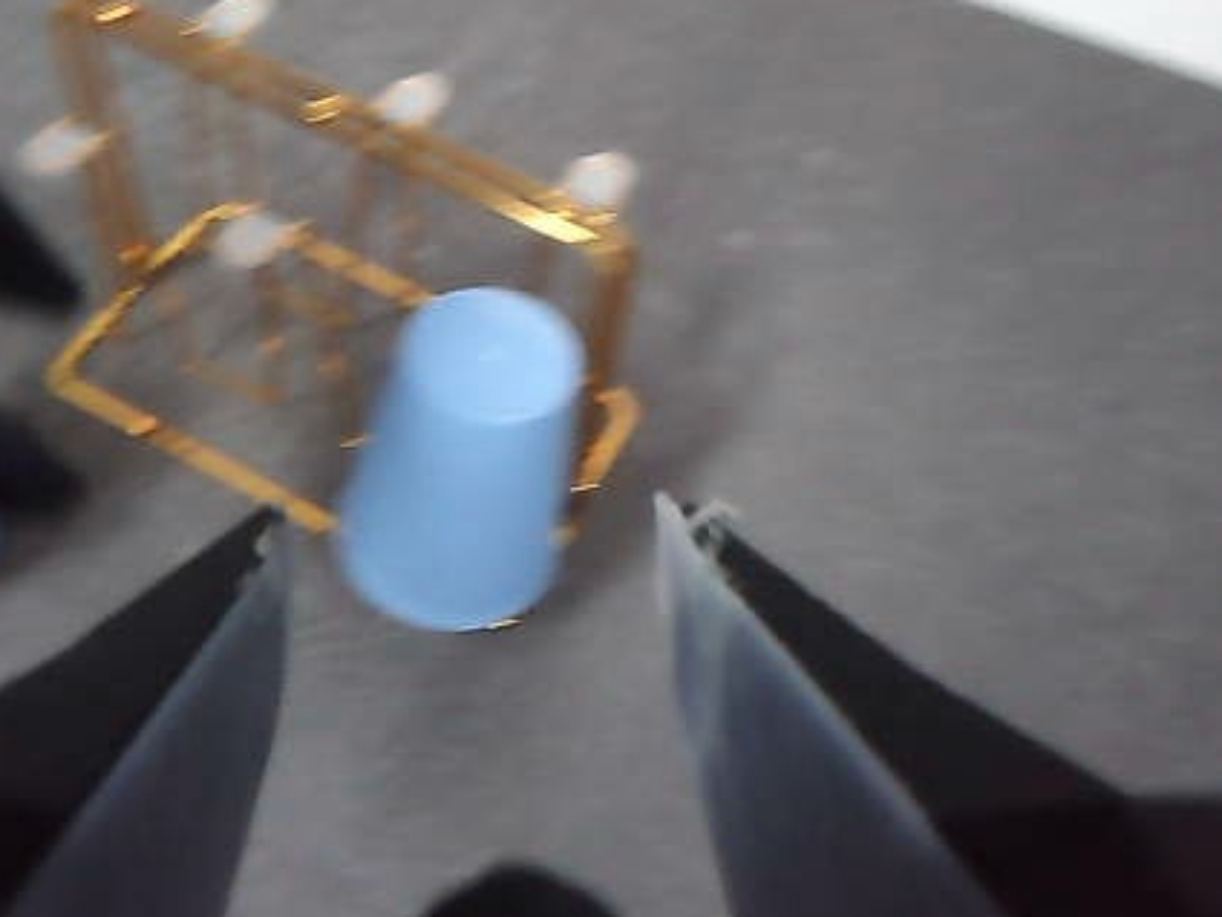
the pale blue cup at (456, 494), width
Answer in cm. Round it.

around 7 centimeters

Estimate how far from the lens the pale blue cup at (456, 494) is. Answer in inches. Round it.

around 16 inches

